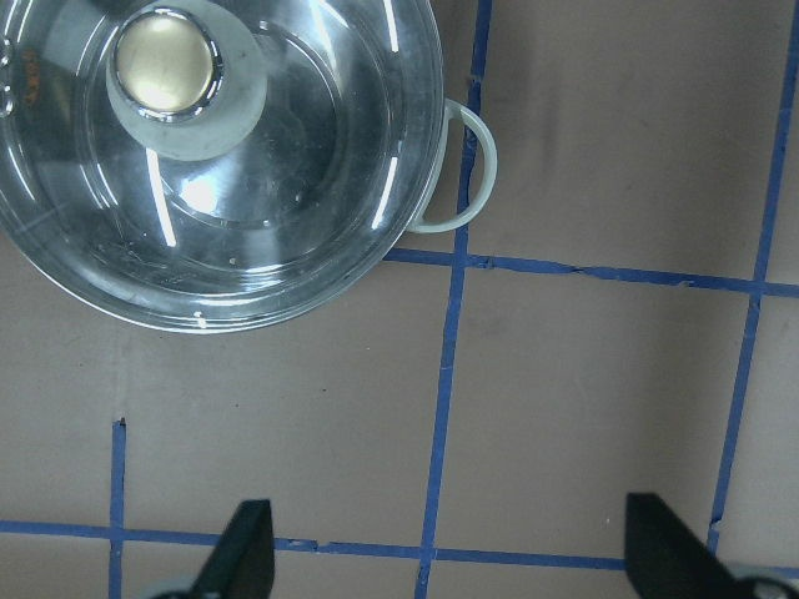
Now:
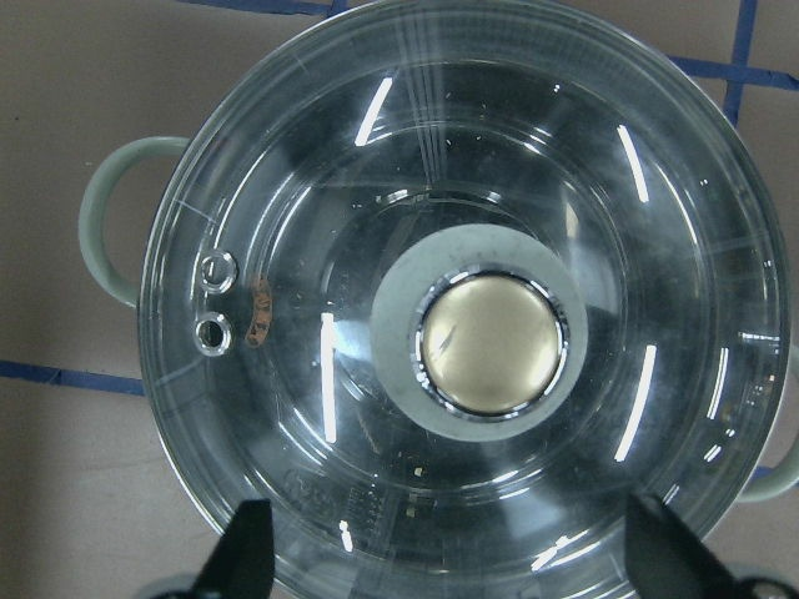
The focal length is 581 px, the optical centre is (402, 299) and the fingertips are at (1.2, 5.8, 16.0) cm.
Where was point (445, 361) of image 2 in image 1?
[128, 69]
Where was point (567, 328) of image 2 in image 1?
[223, 67]
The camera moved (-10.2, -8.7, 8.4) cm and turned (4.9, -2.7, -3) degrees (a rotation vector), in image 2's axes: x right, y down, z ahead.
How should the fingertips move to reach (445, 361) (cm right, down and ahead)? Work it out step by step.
Same point in image 1: (128, 69)
Lens distortion: small
Without the rotation = (128, 69) rotated by (-4.9, 2.7, 3) degrees = (179, 116)
Parallax in x = 179 - 445 = -266 px
Pixels from centre = 179 - 402 = -223 px
Depth = (focal length × move right - pixels from centre × move ahead) / parallax = (581 × (-10.2) - (-223) × 8.4) / (-266) = (-5926.2 - (-1873.2)) / (-266) = -4053 / (-266) = 15.2 cm
Right of the camera = (x - centre x) × depth / focal length = (445 - 402) × 15.2 / 581 = 1.1 cm
Down from the camera = (y - centre y) × depth / focal length = (361 - 299) × 15.2 / 581 = 1.6 cm
From the fingertips = (right, down, depth) - fingertips = (1.1, 1.6, 15.2) - (1.2, 5.8, 16.0) = (-0.1, -4.2, -0.8) cm
Between the fingers? no
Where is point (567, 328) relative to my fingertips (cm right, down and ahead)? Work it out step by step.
Same point in image 1: (223, 67)
Lens distortion: small
Without the rotation = (223, 67) rotated by (-4.9, 2.7, 3) degrees = (268, 117)
Parallax in x = 268 - 567 = -299 px
Pixels from centre = 268 - 402 = -134 px
Depth = (focal length × move right - pixels from centre × move ahead) / parallax = (581 × (-10.2) - (-134) × 8.4) / (-299) = (-5926.2 - (-1125.6)) / (-299) = -4800.6 / (-299) = 16.1 cm
Right of the camera = (x - centre x) × depth / focal length = (567 - 402) × 16.1 / 581 = 4.6 cm
Down from the camera = (y - centre y) × depth / focal length = (328 - 299) × 16.1 / 581 = 0.8 cm
From the fingertips = (right, down, depth) - fingertips = (4.6, 0.8, 16.1) - (1.2, 5.8, 16.0) = (3.4, -5.0, 0.1) cm
Between the fingers? no
